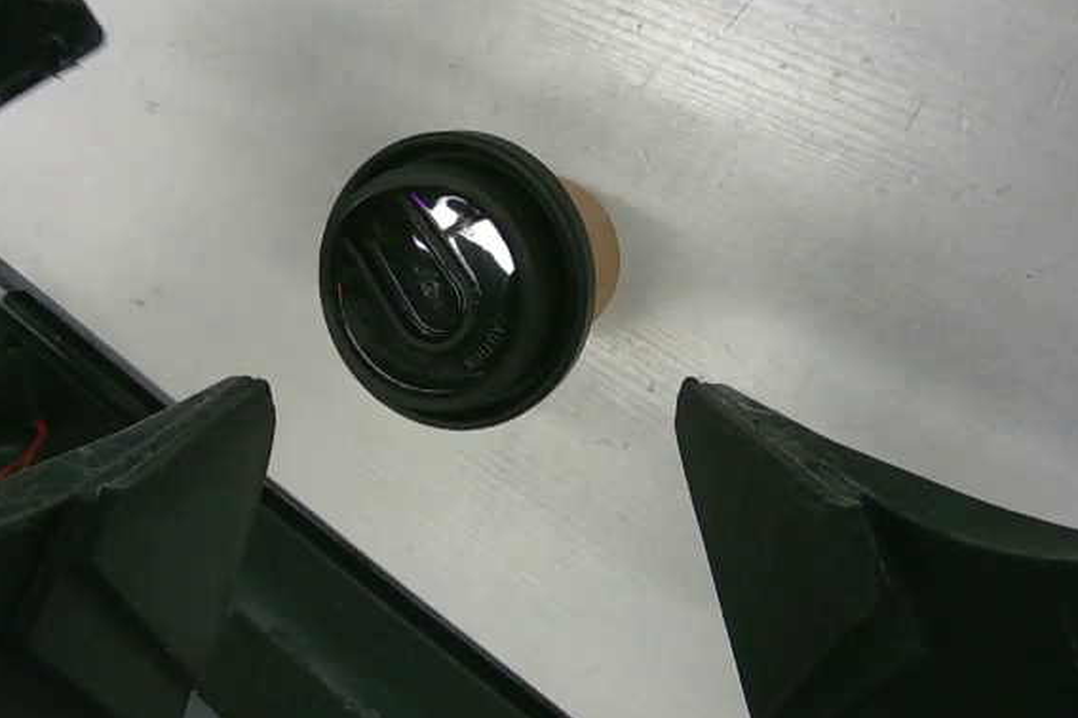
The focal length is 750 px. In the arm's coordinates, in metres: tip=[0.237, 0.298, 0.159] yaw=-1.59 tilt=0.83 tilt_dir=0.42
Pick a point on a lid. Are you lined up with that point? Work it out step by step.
Lid: at (457, 278)
Going straight down, the gripper lands at: (552, 308)
Offset right in the picture: about -0.026 m
Offset up in the picture: about 0.007 m
Picture right, in the arm's axes = (cos(yaw), sin(yaw)) = (cos(-1.59), sin(-1.59)) = (-0.019, -1.000)
Picture up, in the arm's axes = (-sin(yaw), cos(yaw)) = (1.000, -0.019)
Move = offset right * picture right + offset up * picture up = -0.026 * (-0.019, -1.000) + 0.007 * (1.000, -0.019) = (0.007, 0.026) m
New position = tip + move = (0.237, 0.298) + (0.007, 0.026) = (0.244, 0.324) m
Distance to move = sqrt(0.007^2 + 0.026^2) = 0.027 m
Lined up (within 0.02 m)? 0.027 >= 0.02, so no
